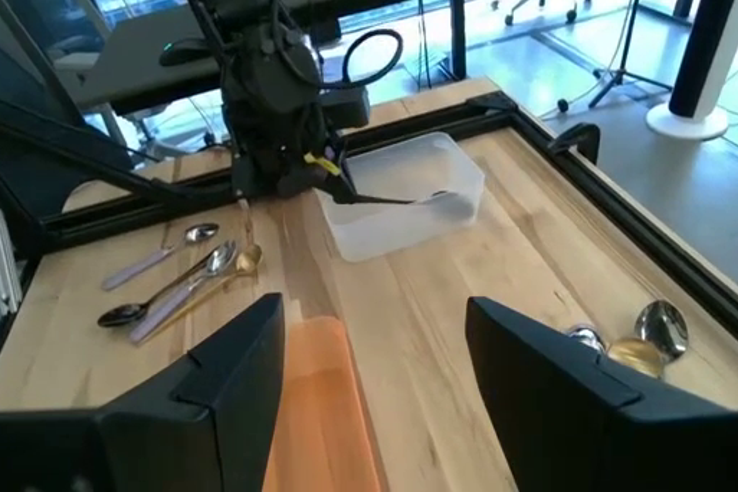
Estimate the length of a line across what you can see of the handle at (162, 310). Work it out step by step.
Actual size ≈ 10.0 cm
Edges: (131, 340), (196, 279)
Size in pixels = √((196 − 131)² + (340 − 279)²) = 89 px
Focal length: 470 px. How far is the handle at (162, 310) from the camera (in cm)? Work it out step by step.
Depth = focal length × actual size / size in pixels = 470 × 10.0 / 89 = 52.8 cm
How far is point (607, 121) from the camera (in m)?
2.18
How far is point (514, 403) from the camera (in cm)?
8.4
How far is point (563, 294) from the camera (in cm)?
46.5
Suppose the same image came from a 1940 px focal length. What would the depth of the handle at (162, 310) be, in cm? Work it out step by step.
Depth = focal length × actual size / size in pixels = 1940 × 10.0 / 89 = 218.0 cm
